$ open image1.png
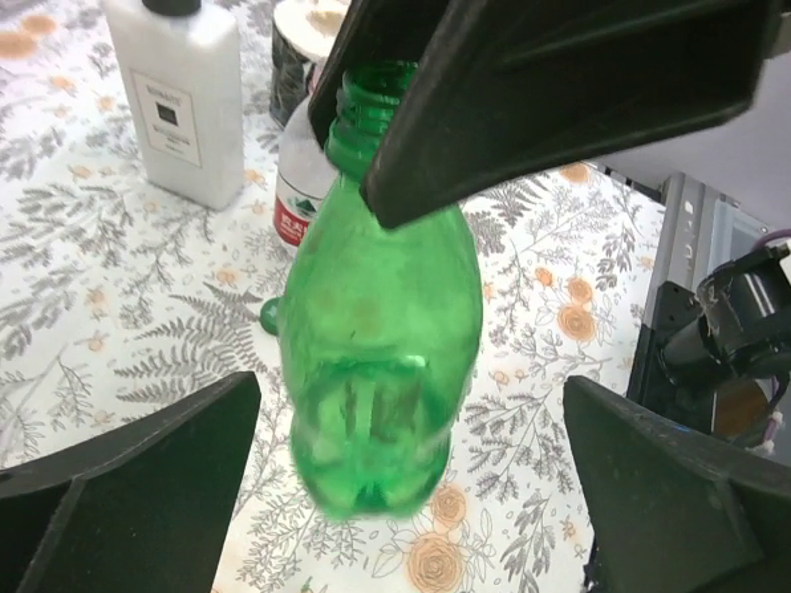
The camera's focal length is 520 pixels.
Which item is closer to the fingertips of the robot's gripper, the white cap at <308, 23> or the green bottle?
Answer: the green bottle
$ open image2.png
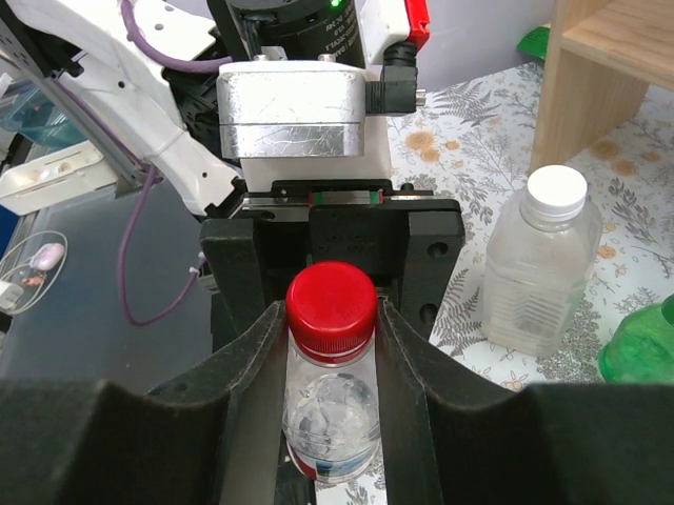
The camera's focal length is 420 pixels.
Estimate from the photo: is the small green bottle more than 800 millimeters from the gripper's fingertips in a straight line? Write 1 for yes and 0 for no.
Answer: 0
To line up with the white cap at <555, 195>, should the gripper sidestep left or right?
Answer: right
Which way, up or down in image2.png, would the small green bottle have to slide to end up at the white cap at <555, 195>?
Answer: up
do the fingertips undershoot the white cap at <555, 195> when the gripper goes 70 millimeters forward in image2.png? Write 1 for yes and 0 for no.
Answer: 1
